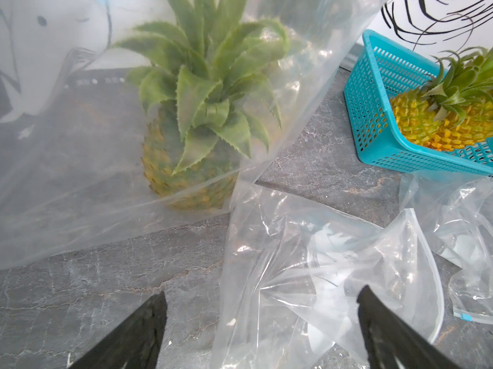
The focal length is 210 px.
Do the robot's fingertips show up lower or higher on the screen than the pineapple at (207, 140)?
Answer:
lower
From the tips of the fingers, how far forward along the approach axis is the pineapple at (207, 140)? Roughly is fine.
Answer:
approx. 6 cm
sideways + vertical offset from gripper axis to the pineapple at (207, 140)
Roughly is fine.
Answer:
3 cm left, 6 cm up
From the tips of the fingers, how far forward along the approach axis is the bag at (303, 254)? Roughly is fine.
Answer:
approx. 16 cm
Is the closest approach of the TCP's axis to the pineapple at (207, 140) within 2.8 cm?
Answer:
no
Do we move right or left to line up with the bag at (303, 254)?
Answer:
right
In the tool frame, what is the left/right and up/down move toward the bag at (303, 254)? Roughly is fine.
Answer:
6 cm right, 13 cm down
